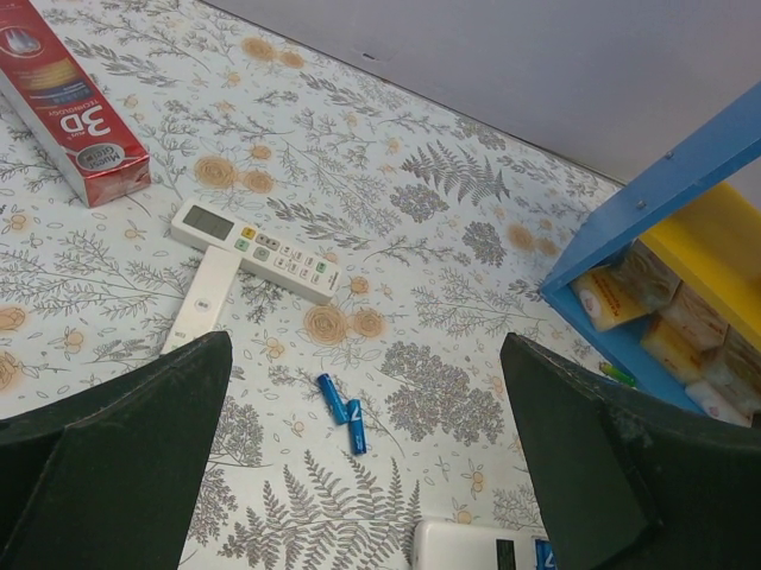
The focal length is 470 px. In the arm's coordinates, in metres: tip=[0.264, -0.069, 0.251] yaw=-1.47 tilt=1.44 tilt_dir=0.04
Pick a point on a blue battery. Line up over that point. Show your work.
Blue battery: pixel (337, 406)
Spot straight below the gripper: (238, 470)
Gap right in the image ~ 0.070 m
Gap up in the image ~ 0.052 m
Image right, in the arm's axes = (cos(yaw), sin(yaw)) = (cos(-1.47), sin(-1.47)) = (0.101, -0.995)
Image up, in the arm's axes = (-sin(yaw), cos(yaw)) = (0.995, 0.101)
Move = gap right * image right + gap up * image up = 0.070 * (0.101, -0.995) + 0.052 * (0.995, 0.101) = (0.059, -0.064) m
New position = tip + move = (0.264, -0.069) + (0.059, -0.064) = (0.323, -0.133) m
Length of the move = sqrt(0.059**2 + (-0.064)**2) = 0.087 m
Already lined up (within 0.02 m)? 0.087 >= 0.02, so no
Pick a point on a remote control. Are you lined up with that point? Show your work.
Remote control: pixel (202, 226)
Spot straight below the gripper: (238, 470)
Gap right in the image ~ -0.061 m
Gap up in the image ~ 0.186 m
Image right, in the arm's axes = (cos(yaw), sin(yaw)) = (cos(-1.47), sin(-1.47)) = (0.101, -0.995)
Image up, in the arm's axes = (-sin(yaw), cos(yaw)) = (0.995, 0.101)
Move = gap right * image right + gap up * image up = -0.061 * (0.101, -0.995) + 0.186 * (0.995, 0.101) = (0.179, 0.079) m
New position = tip + move = (0.264, -0.069) + (0.179, 0.079) = (0.443, 0.010) m
Length of the move = sqrt(0.179**2 + 0.079**2) = 0.196 m
Lined up (within 0.02 m)? 0.196 >= 0.02, so no
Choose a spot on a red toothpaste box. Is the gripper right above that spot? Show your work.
Red toothpaste box: pixel (93, 149)
Spot straight below the gripper: (238, 470)
Gap right in the image ~ -0.153 m
Gap up in the image ~ 0.222 m
Image right, in the arm's axes = (cos(yaw), sin(yaw)) = (cos(-1.47), sin(-1.47)) = (0.101, -0.995)
Image up, in the arm's axes = (-sin(yaw), cos(yaw)) = (0.995, 0.101)
Move = gap right * image right + gap up * image up = -0.153 * (0.101, -0.995) + 0.222 * (0.995, 0.101) = (0.205, 0.175) m
New position = tip + move = (0.264, -0.069) + (0.205, 0.175) = (0.469, 0.106) m
Length of the move = sqrt(0.205**2 + 0.175**2) = 0.270 m
Lined up (within 0.02 m)? 0.270 >= 0.02, so no
